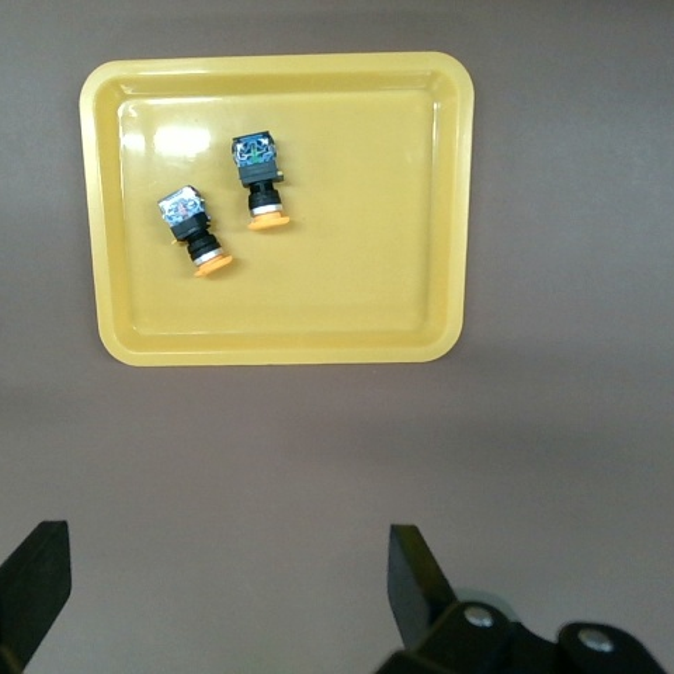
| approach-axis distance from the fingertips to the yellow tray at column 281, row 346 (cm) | 35.4 |
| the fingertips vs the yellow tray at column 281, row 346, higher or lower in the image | lower |
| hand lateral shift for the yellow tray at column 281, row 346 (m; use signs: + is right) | 0.025 |
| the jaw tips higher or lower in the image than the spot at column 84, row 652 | higher |
